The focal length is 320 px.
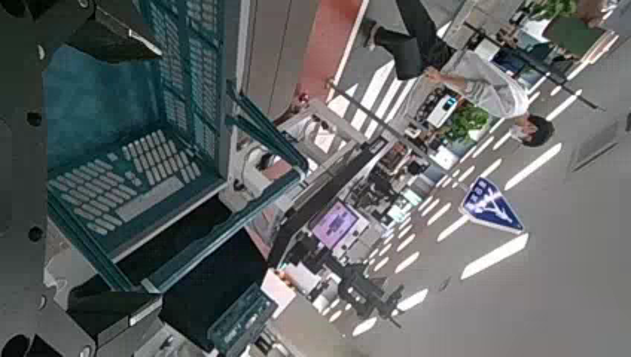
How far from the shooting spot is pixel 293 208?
6.851ft

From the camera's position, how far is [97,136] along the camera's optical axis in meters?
0.44

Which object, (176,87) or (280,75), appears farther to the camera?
(280,75)

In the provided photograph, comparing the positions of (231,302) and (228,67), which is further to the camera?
(231,302)

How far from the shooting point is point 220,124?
39.0 centimetres

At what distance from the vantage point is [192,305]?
2168 millimetres

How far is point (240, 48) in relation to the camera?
0.30m

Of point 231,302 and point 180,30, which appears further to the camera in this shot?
point 231,302

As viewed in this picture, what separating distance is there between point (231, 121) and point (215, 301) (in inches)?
85.95

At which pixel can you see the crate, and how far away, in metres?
(127, 164), 0.449 metres

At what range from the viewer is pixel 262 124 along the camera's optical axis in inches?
13.49

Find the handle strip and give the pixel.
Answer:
(223,238)

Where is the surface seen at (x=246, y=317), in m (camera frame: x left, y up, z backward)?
(0.499, -0.951, -2.257)

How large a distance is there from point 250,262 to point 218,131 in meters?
2.23

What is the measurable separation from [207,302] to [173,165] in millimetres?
2043

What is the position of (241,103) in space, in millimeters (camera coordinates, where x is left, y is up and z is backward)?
(80, 84, -342)

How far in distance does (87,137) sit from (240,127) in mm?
230

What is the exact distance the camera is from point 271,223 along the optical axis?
2208 millimetres

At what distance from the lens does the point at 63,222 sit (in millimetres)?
301
